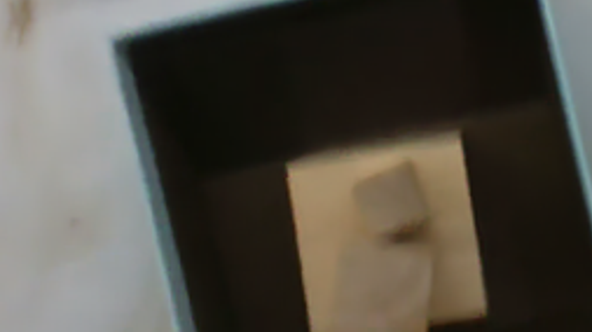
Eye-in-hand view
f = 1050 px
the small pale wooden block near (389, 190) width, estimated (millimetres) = 20
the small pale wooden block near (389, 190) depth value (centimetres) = 33.9
